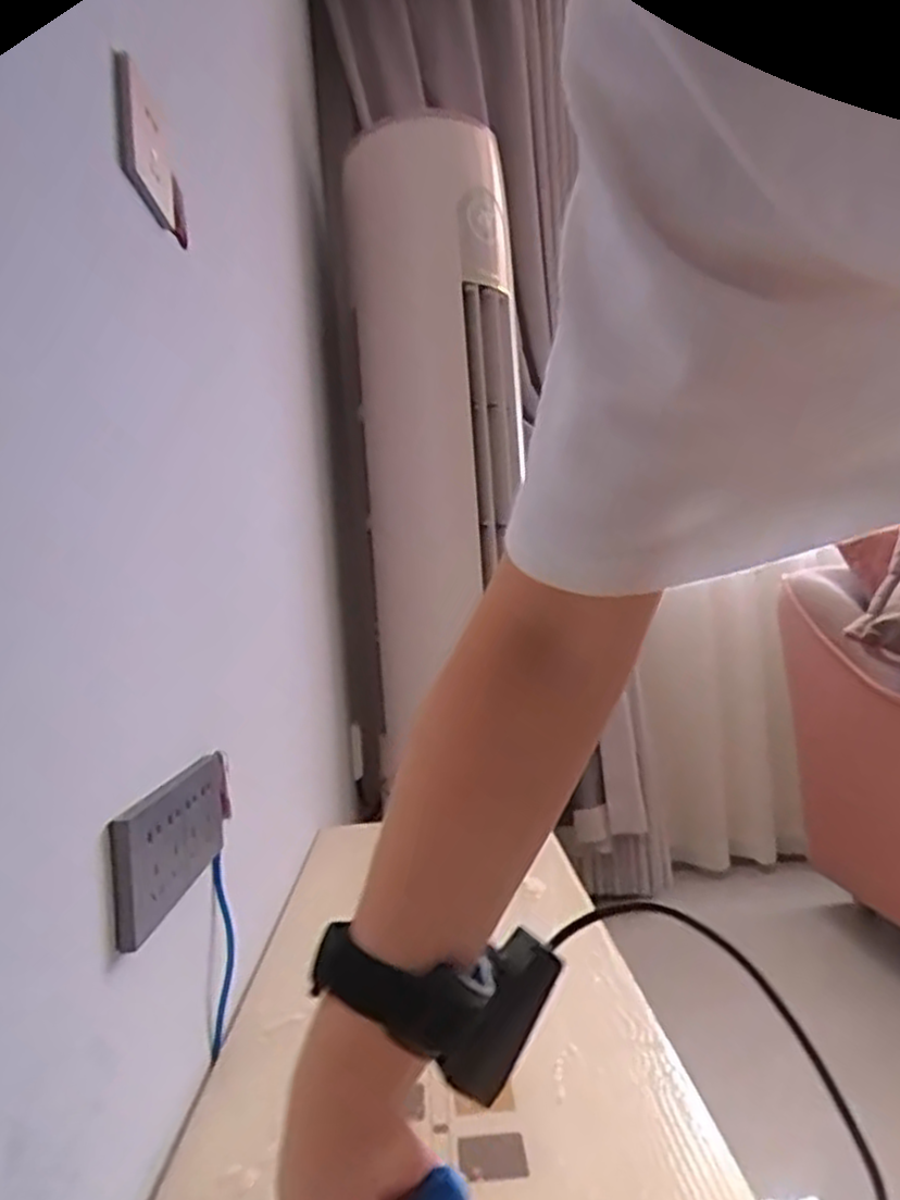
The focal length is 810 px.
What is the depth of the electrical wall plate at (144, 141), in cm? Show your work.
Edge pixels: (125, 52), (163, 229)
Actual size ≈ 13.3 cm
Size in pixels = √((163 - 125)² + (229 - 52)²) = 181 px
Depth = focal length · actual size / size in pixels = 810 · 13.3 / 181 = 59.5 cm
